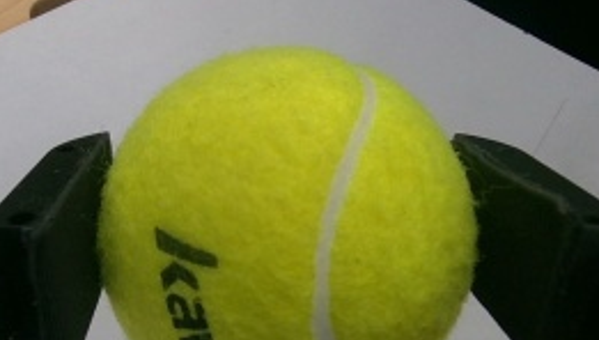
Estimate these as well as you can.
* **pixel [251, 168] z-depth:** 70 mm.
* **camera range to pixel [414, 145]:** 79 mm.
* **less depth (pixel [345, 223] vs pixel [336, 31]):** Pixel [345, 223].
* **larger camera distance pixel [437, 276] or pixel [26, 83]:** Pixel [26, 83].
